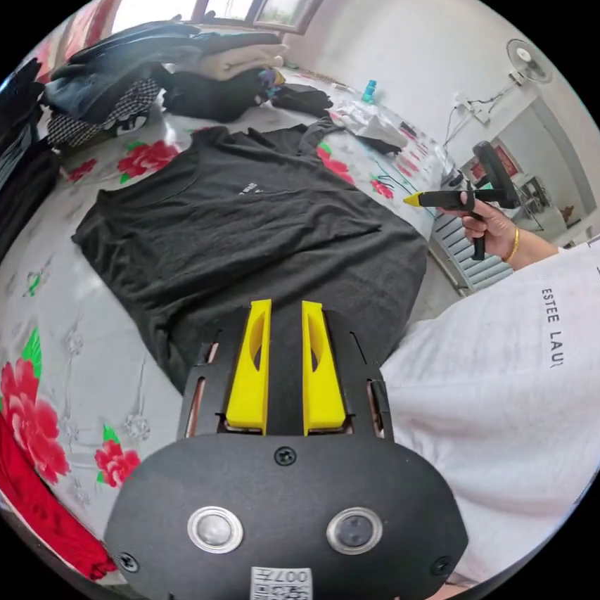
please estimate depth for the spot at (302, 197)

about 33.5cm

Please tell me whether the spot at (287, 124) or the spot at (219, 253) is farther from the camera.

the spot at (287, 124)

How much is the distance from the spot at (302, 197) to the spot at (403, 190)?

about 41.3cm

